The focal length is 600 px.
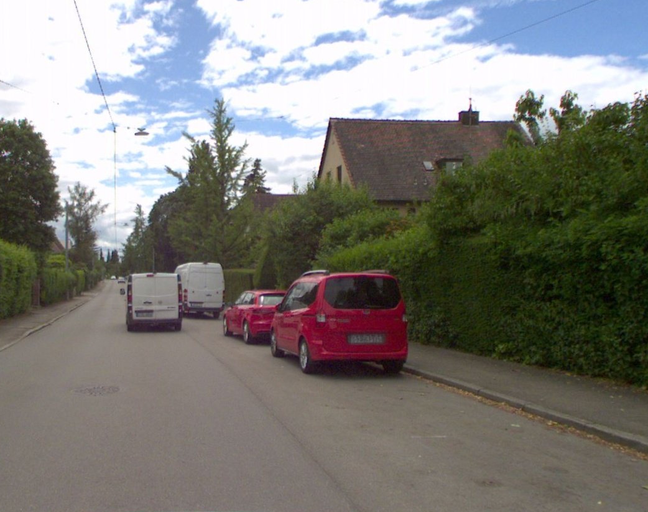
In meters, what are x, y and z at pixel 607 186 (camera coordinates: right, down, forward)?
(3.53, -0.88, 9.19)

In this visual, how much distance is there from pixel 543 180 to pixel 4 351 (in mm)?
11749

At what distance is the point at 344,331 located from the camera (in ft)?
33.2

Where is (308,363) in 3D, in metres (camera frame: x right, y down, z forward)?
(-0.37, 1.81, 10.39)

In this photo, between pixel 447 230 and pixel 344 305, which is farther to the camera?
pixel 447 230

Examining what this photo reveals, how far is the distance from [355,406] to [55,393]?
3967mm

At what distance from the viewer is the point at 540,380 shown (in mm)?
9383

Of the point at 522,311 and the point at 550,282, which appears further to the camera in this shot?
the point at 522,311

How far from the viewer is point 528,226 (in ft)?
35.3

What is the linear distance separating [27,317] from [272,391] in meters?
20.4

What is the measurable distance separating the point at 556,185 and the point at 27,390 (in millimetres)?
8560

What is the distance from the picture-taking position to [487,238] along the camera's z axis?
38.0 feet

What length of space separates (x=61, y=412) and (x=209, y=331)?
42.1ft

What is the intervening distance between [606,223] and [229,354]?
23.8 ft

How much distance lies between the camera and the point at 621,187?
898 cm

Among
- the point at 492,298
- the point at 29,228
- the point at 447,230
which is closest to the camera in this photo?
the point at 492,298

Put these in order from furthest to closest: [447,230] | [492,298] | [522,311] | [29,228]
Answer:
[29,228], [447,230], [492,298], [522,311]

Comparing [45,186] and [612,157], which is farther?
[45,186]

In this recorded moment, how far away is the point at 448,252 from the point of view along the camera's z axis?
12.9 m

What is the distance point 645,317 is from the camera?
28.4ft

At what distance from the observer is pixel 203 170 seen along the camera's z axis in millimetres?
45095

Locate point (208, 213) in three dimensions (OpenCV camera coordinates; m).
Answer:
(-9.17, -3.25, 45.45)

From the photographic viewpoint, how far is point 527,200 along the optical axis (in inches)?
426
